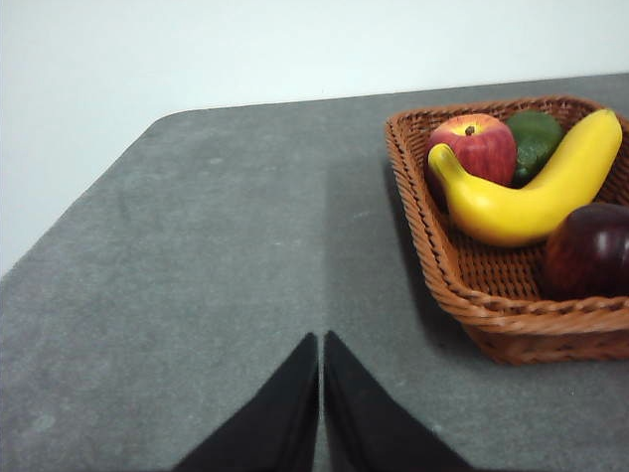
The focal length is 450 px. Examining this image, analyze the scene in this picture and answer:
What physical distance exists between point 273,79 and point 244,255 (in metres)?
0.408

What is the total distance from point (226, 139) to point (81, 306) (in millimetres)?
328

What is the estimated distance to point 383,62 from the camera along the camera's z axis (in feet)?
2.203

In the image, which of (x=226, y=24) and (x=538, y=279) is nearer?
(x=538, y=279)

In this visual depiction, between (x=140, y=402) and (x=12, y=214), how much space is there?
2.342 ft

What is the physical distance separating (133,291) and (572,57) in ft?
2.257

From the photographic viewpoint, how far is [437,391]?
240 millimetres

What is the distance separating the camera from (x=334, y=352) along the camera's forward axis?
0.108m

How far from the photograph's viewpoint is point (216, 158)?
1.777 ft

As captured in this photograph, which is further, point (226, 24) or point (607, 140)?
point (226, 24)

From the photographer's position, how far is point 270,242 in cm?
37.5

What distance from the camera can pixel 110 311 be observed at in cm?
32.0

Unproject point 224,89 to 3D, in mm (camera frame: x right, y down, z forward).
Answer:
(-138, -223, 692)

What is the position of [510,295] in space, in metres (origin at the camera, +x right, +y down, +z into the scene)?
(0.124, 0.038, 0.284)

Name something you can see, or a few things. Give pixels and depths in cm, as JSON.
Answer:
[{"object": "green fruit", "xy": [538, 137], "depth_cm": 36.0}, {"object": "red apple", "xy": [476, 147], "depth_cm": 32.7}, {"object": "plum", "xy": [592, 250], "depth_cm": 24.2}, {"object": "wicker basket", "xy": [473, 296], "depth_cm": 20.9}, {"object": "banana", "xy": [538, 192], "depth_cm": 30.1}]

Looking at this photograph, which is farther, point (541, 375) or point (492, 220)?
point (492, 220)

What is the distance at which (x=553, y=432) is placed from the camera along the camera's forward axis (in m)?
0.215

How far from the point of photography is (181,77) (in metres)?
0.682
